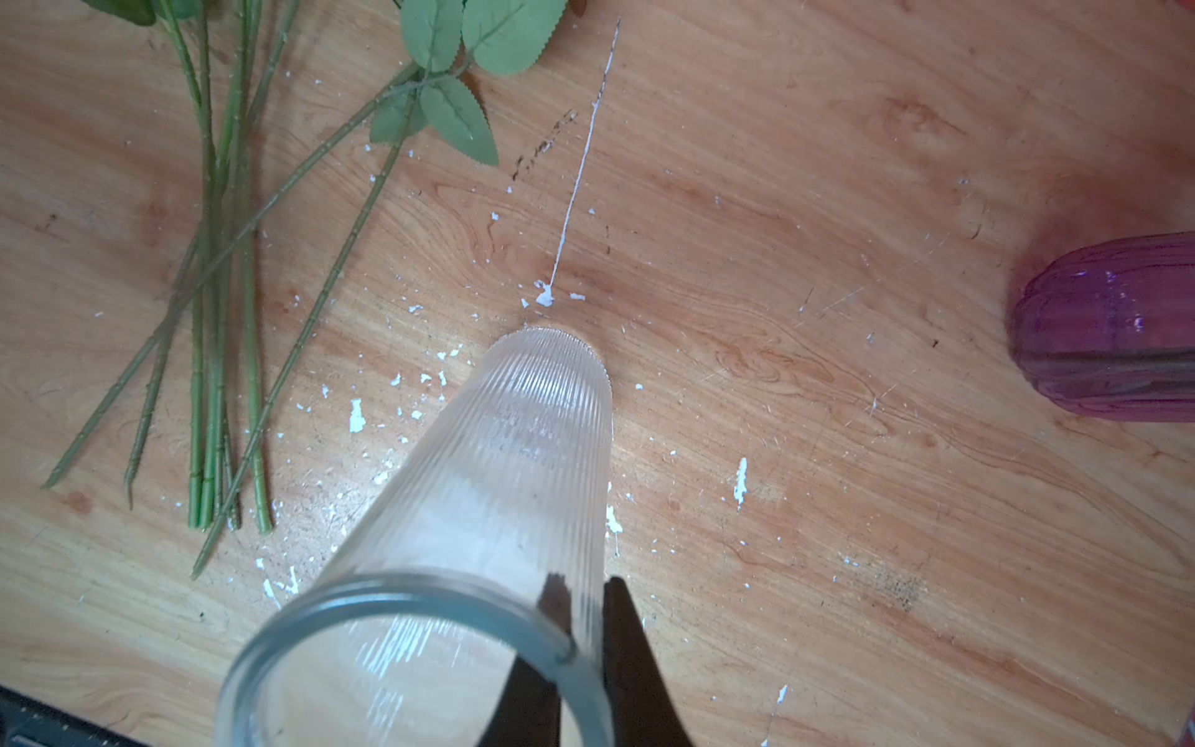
how wide is the leaf at <454, 112>, more than 1.6 centimetres?
Answer:
yes
What's the straight distance from the leaf at <454, 112> over to the purple vase at <1077, 304>? A rough figure will do. Use a full sentence.
Answer:
The leaf at <454, 112> and the purple vase at <1077, 304> are 39 centimetres apart.
How far does the purple vase lie from the point of view of this shot? A rough figure will do. Use a full sentence.
Answer:
The camera depth at the purple vase is 25 centimetres.
